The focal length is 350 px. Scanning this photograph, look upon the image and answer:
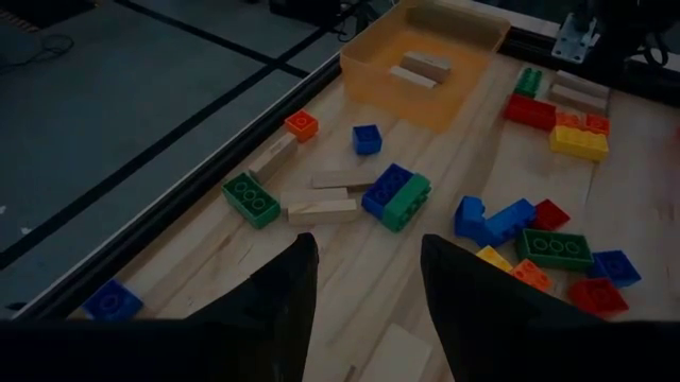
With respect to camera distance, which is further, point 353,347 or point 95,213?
point 95,213

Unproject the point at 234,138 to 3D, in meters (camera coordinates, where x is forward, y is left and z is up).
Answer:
(0.434, 0.137, 0.070)

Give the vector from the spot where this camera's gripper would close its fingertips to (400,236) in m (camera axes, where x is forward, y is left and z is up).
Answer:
(0.264, -0.053, -0.027)

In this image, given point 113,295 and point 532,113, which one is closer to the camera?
point 113,295

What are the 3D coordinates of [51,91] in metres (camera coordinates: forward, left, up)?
(1.827, 1.562, 0.550)

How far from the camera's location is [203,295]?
12.83 inches

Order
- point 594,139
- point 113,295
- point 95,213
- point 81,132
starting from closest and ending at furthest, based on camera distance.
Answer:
point 113,295 → point 594,139 → point 95,213 → point 81,132

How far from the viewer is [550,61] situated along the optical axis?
1.905 ft

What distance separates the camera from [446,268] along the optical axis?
87 mm

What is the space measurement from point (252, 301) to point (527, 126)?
0.528m

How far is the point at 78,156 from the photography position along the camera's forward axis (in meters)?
1.547

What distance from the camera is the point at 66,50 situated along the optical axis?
6.818ft

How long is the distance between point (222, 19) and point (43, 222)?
172.8 centimetres

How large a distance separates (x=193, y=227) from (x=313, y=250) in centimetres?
31.7

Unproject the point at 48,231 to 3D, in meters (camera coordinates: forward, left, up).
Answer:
(1.302, 1.125, -0.145)

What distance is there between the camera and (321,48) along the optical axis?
2.178 meters

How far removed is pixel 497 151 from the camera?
46.1cm

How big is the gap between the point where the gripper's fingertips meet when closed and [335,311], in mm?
230

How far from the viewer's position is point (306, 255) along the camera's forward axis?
89 mm

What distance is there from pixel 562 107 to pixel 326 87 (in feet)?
1.195

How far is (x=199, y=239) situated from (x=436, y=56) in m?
0.454

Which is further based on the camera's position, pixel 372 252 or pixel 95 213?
pixel 95 213

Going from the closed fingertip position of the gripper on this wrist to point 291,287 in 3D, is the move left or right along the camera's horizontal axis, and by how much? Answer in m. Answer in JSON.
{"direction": "left", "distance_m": 0.020}

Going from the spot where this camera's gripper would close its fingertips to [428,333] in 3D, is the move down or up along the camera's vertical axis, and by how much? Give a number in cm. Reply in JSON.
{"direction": "down", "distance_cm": 10.8}

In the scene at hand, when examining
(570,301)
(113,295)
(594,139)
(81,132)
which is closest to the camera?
(113,295)

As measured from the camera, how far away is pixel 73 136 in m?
1.629

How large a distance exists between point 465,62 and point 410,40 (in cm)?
10.9
